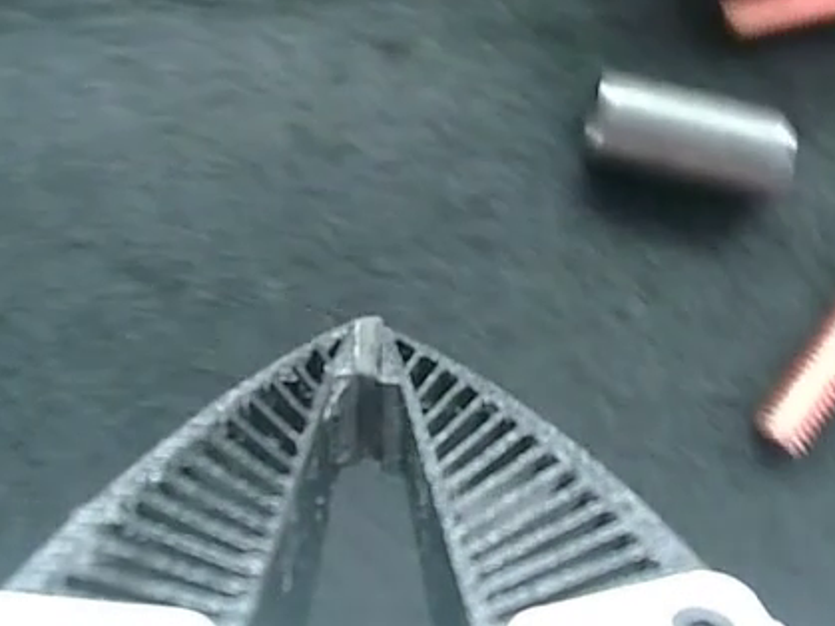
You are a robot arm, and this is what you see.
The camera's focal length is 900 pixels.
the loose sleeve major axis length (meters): 0.036
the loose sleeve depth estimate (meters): 0.150
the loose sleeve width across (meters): 0.015
